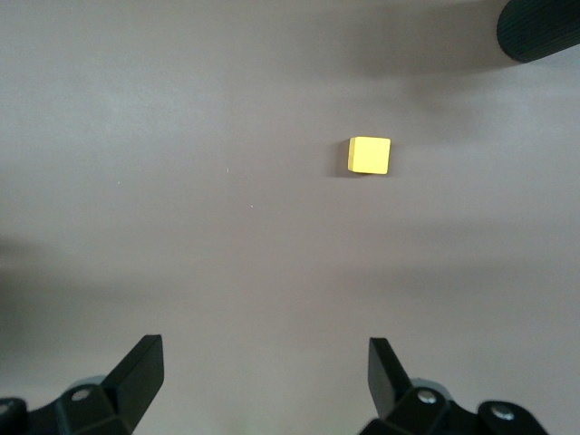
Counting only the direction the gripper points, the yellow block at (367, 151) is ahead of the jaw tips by 343 mm.
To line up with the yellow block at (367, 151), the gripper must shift right.
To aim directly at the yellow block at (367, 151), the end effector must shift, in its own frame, up.
